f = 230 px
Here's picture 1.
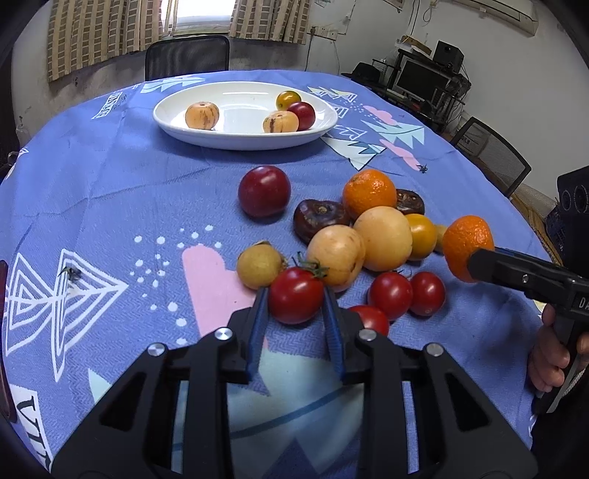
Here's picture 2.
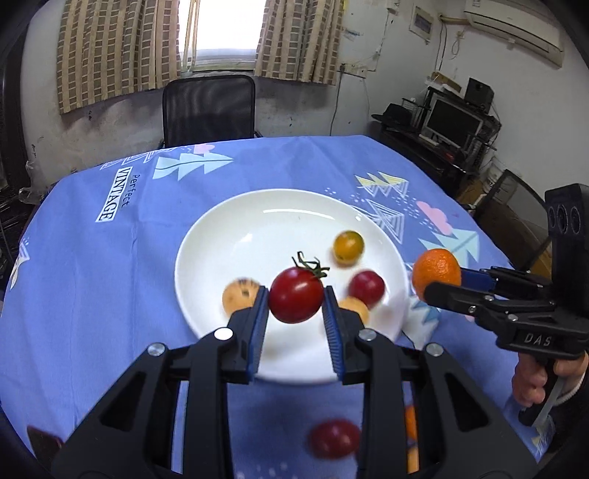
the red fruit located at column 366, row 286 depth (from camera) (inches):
8.3
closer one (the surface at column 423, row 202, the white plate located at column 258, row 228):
white plate located at column 258, row 228
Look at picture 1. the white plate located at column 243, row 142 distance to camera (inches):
7.8
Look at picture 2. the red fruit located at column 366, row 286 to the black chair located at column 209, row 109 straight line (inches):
38.9
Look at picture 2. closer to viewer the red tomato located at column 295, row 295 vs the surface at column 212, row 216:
red tomato located at column 295, row 295
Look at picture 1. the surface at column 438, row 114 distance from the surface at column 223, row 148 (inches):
62.8
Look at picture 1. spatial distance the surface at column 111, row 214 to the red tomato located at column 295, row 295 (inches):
6.5
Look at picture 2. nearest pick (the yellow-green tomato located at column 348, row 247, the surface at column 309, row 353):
surface at column 309, row 353
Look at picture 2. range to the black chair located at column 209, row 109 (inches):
33.4
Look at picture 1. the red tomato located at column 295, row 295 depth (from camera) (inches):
4.3
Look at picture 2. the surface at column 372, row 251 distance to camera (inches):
11.2
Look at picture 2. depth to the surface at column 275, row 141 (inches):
20.0
